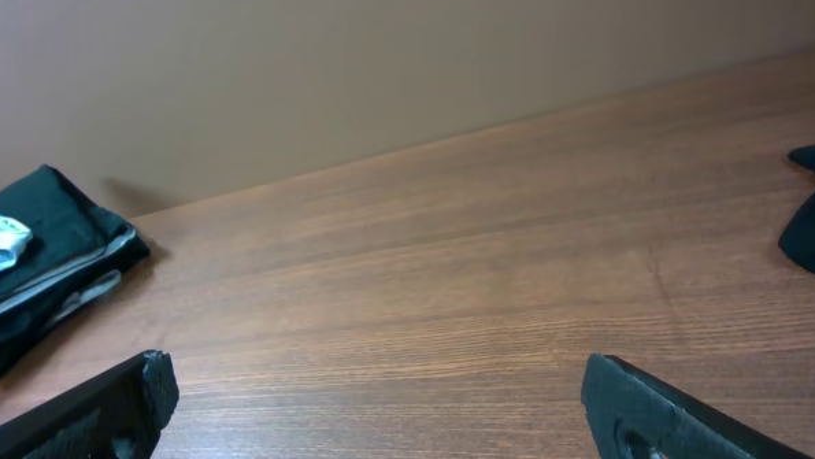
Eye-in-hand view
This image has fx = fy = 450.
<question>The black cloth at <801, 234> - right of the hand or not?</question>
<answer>Yep</answer>
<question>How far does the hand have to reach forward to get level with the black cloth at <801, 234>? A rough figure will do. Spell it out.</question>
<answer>Nineteen centimetres</answer>
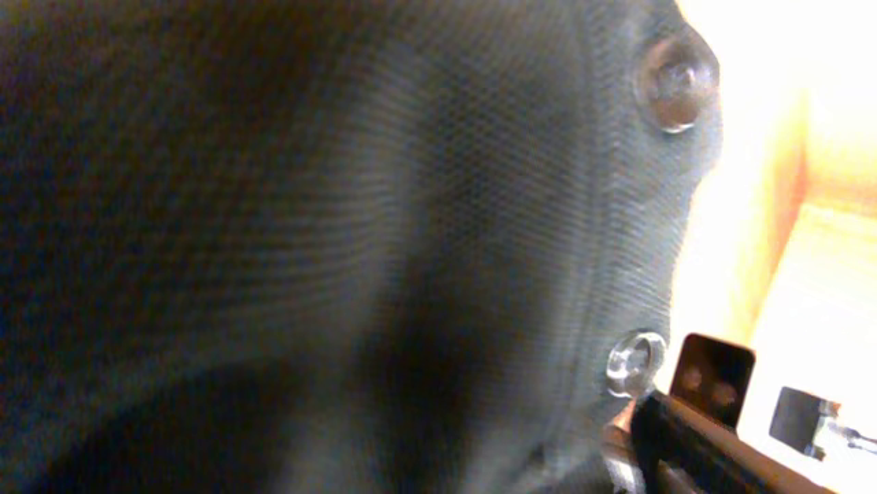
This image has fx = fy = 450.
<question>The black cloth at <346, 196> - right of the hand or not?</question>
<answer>Nope</answer>
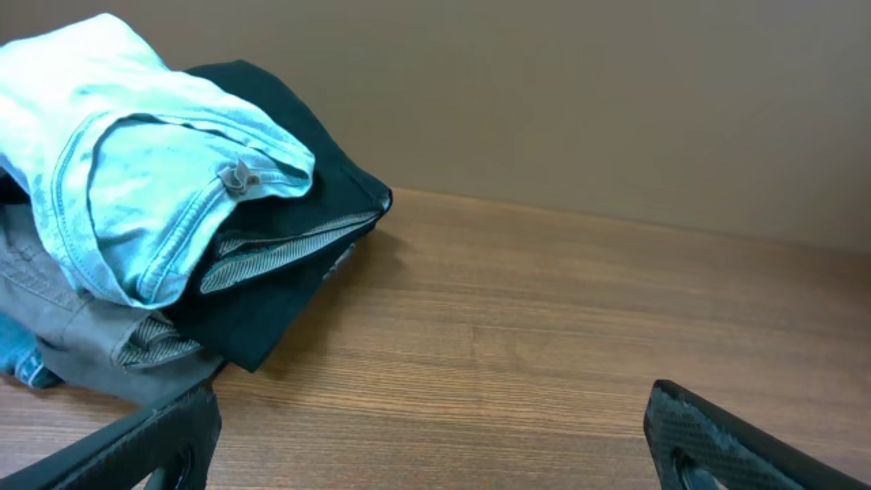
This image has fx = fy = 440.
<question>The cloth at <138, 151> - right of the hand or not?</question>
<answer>Nope</answer>
